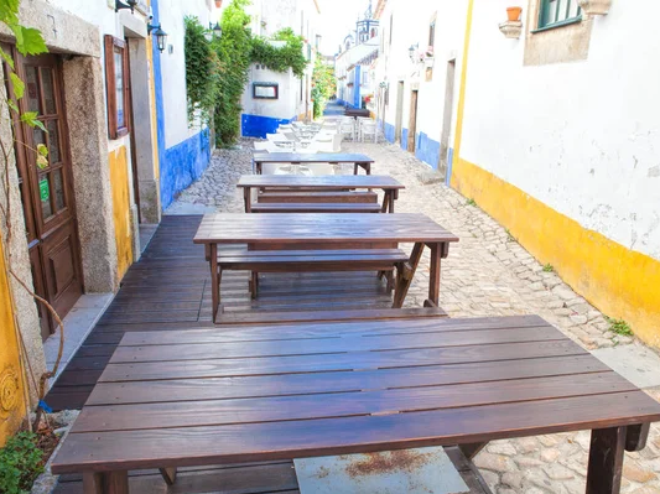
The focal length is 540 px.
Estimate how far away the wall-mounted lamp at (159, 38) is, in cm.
667.0
